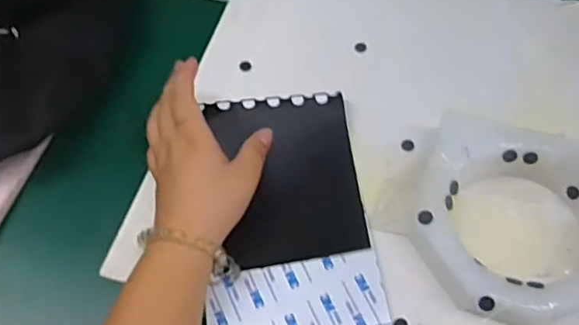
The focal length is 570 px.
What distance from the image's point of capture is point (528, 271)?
1.303 ft

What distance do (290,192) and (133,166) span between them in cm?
12.8

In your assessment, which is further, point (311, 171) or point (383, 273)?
point (311, 171)

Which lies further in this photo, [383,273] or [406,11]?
[406,11]

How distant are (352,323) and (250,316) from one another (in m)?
0.071

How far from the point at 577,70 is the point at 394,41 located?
0.529 feet

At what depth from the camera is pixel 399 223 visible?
0.413m

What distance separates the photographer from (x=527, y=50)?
19.77 inches

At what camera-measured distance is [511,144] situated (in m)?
0.406

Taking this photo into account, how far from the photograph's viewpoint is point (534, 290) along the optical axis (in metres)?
0.352

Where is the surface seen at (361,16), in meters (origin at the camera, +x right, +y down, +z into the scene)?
(0.066, -0.131, 0.521)

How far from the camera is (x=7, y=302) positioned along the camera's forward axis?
0.429 meters

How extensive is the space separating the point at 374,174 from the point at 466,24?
18.2 cm

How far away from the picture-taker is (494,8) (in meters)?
0.518

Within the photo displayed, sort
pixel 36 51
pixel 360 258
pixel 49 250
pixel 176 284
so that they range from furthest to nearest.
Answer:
pixel 36 51
pixel 49 250
pixel 360 258
pixel 176 284

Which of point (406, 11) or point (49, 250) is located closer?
point (49, 250)

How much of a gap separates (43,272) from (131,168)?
0.101 metres

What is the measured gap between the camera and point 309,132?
17.88 inches

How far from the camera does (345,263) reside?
0.405 metres

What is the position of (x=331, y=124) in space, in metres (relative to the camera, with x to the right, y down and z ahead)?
(0.034, -0.030, 0.455)

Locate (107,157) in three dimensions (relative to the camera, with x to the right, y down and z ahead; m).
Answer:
(-0.145, -0.004, 0.472)

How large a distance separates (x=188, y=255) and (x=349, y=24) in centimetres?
26.5

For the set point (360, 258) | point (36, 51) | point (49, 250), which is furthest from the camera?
point (36, 51)
